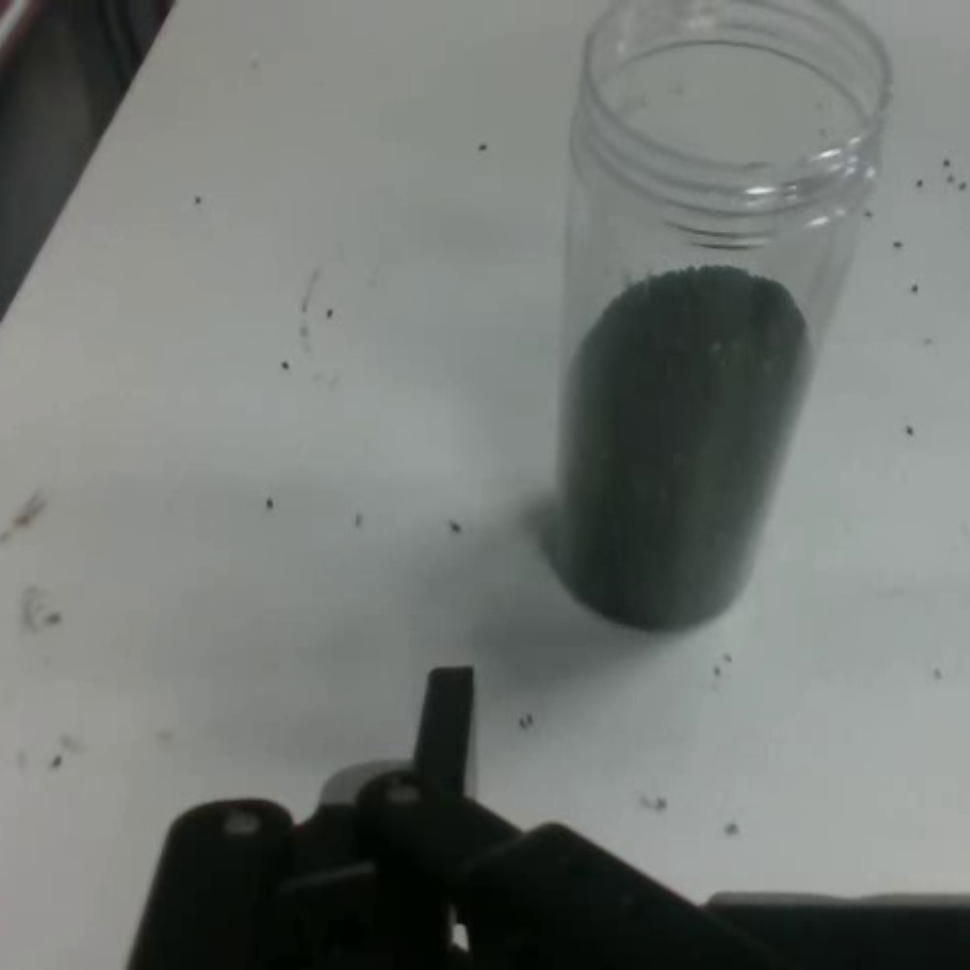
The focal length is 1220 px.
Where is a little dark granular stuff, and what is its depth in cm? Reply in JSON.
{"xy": [688, 374], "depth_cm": 27.4}
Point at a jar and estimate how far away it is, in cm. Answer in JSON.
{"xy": [728, 120], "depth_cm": 26.4}
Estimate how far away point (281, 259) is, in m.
0.460
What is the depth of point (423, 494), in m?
0.400
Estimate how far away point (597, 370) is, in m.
0.287
